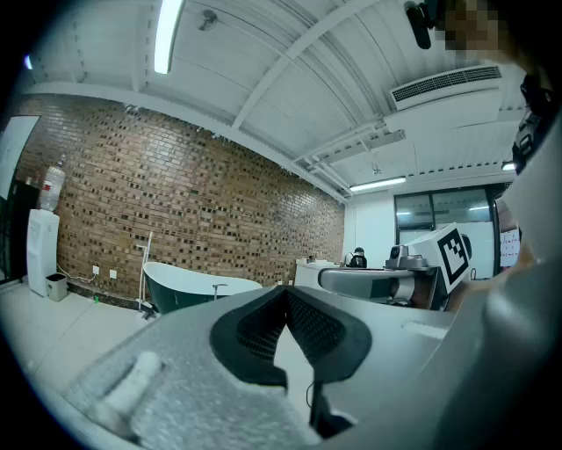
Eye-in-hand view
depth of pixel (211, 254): 1.52 m
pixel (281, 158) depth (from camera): 2.28 m
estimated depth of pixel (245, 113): 1.52 m
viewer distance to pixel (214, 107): 1.49 m
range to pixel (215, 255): 1.55 m
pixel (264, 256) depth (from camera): 2.01 m
